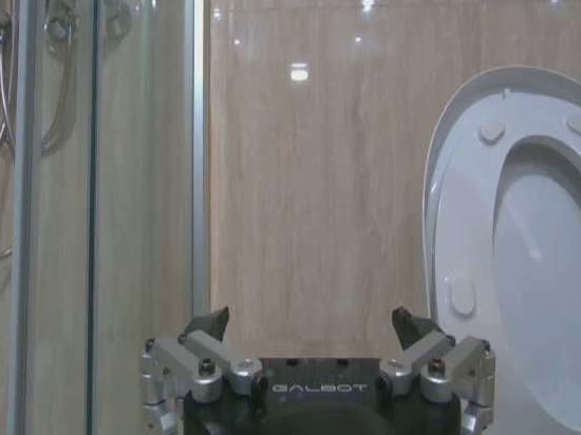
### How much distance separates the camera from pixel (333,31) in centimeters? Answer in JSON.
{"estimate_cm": 82.8}

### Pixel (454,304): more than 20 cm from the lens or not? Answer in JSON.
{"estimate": true}

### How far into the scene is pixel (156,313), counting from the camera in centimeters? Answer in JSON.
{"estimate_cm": 61.8}

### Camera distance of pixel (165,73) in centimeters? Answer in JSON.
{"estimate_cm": 66.6}

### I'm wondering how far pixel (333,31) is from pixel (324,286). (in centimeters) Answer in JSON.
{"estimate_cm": 46.1}

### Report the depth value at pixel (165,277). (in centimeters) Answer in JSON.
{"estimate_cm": 65.5}

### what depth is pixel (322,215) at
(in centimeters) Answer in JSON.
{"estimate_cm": 79.8}

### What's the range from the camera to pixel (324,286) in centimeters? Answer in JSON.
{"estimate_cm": 78.1}

